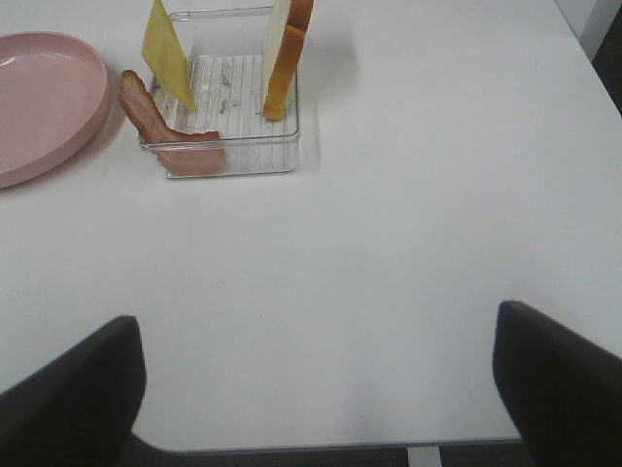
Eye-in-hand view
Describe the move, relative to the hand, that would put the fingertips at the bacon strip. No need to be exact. Left by 133 mm, then up by 17 mm, then forward by 300 mm.
